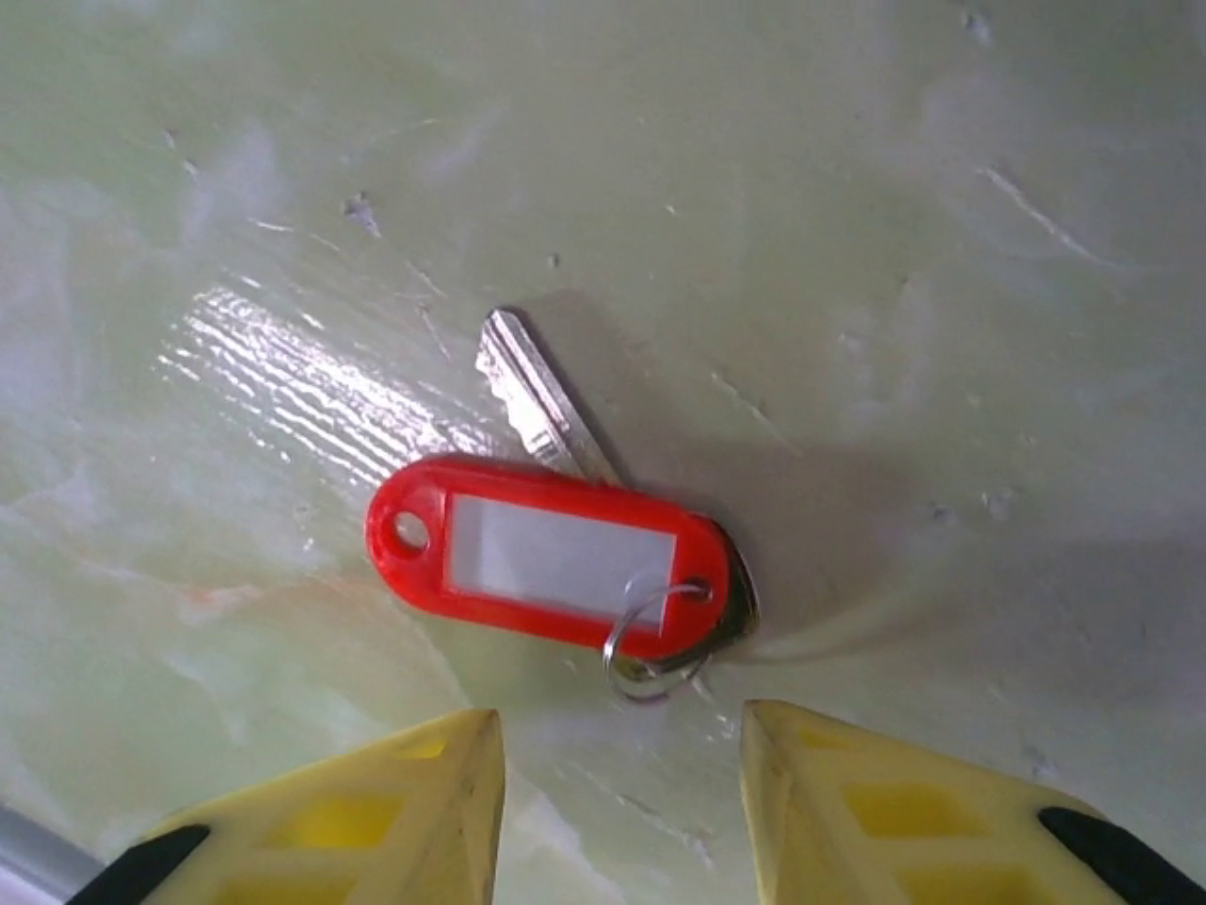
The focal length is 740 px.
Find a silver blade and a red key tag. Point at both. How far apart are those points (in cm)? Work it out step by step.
Silver blade: pixel (541, 413), depth: about 9.5 cm
Red key tag: pixel (517, 547), depth: about 9.9 cm
Difference across the image: about 1.8 cm
Depth difference = 9.9 - 9.5 = 0.4 cm
Straight-line distance = sqrt(difference across the image^2 + depth difference^2) = sqrt(1.8^2 + 0.4^2) = 1.8 cm
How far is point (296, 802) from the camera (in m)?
0.070
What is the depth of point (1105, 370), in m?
0.086
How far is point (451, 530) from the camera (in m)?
0.099
